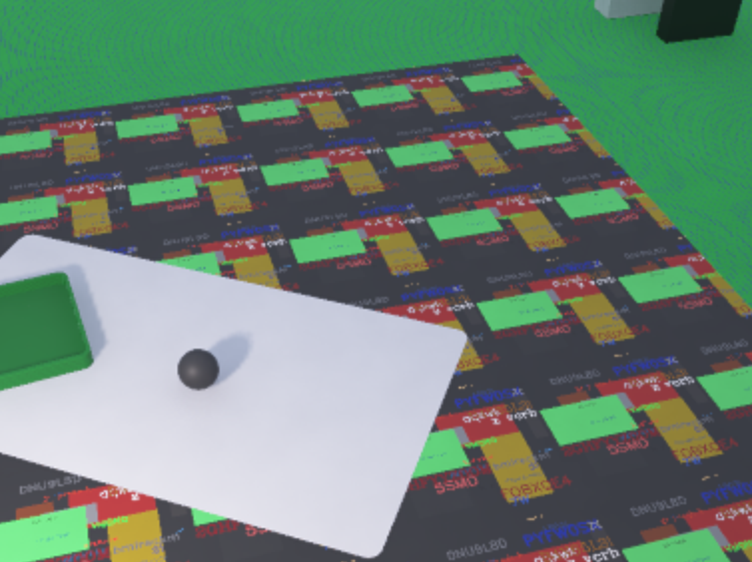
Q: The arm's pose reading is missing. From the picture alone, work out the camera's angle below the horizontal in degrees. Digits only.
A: 38
